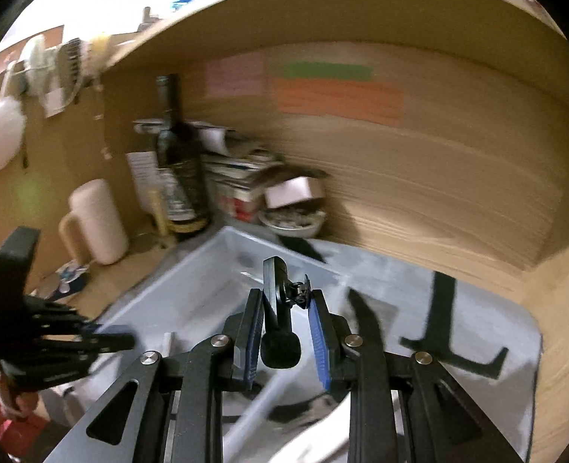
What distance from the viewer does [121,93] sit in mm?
307

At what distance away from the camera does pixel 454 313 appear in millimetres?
240

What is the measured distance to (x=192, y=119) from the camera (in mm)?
473

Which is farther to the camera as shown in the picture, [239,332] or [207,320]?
[207,320]

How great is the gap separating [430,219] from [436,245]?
4.8cm

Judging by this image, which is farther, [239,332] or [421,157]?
[421,157]

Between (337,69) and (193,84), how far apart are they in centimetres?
32.7

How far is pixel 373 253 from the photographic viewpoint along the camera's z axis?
35.3cm

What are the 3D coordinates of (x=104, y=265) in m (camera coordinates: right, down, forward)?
(-0.346, 0.061, 0.344)

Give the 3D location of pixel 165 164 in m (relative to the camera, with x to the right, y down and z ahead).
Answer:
(-0.169, -0.097, 0.289)

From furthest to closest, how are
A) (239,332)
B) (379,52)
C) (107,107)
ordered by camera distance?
1. (107,107)
2. (379,52)
3. (239,332)

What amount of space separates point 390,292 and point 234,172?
283mm

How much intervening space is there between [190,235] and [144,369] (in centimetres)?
31.6

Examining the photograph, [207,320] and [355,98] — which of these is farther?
[355,98]

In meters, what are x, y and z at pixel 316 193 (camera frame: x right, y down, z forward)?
(0.052, -0.062, 0.369)

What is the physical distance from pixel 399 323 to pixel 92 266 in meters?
0.531

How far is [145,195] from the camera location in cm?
41.8

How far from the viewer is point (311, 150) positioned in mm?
379

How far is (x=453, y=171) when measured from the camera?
26.9 centimetres

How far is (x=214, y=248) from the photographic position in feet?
0.888

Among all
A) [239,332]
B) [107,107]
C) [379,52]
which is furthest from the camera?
[107,107]

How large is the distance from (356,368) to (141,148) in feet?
1.686

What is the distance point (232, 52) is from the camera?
0.334 meters
